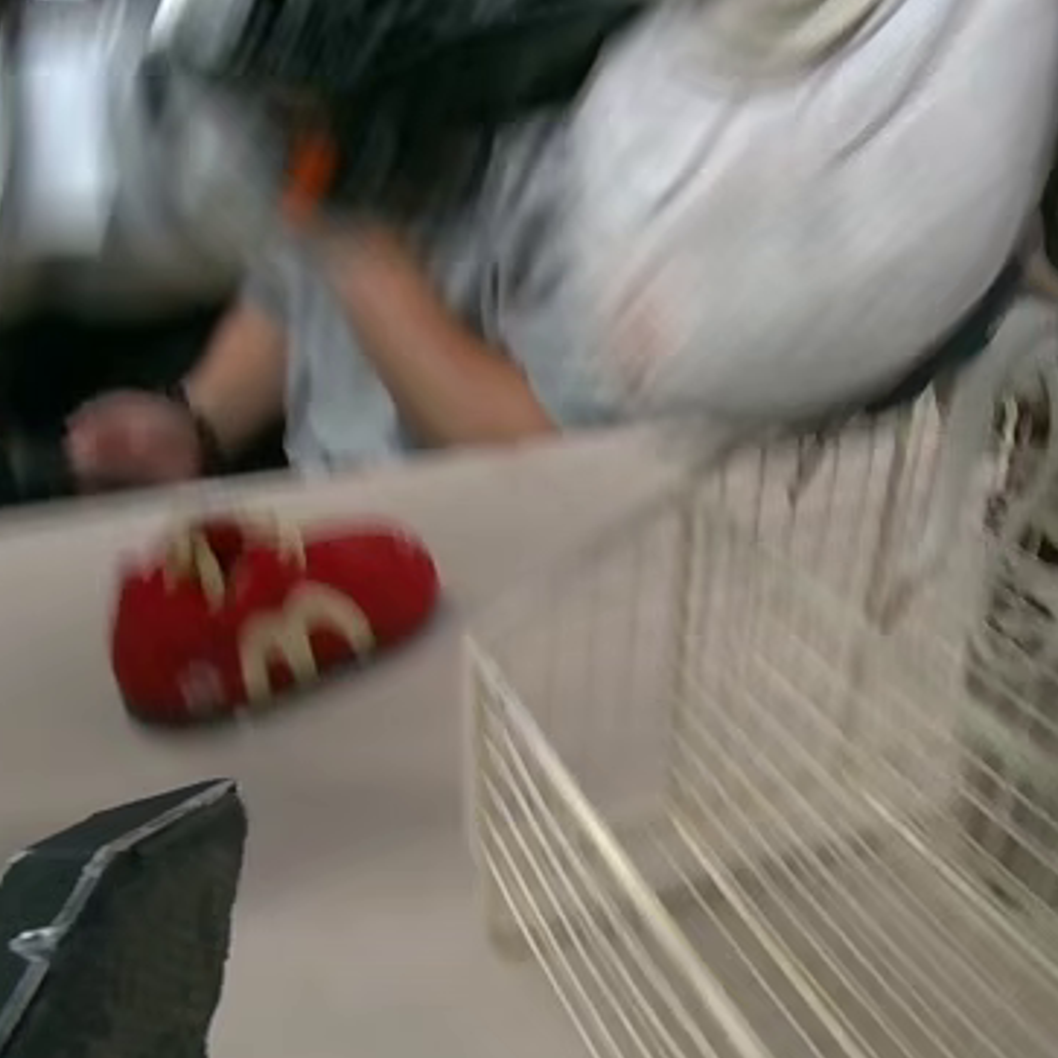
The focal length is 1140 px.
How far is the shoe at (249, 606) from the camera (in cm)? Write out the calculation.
Actual span ~ 13.4 cm
Endpoints: (115, 666), (408, 535)
Span in pixels = sqrt((408 - 115)**2 + (666 - 535)**2) = 321 px
Depth = focal length * actual span / span in pixels = 1140 * 13.4 / 321 = 47.6 cm
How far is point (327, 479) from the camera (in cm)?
71.5
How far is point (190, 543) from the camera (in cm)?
45.4
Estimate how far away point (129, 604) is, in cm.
43.8
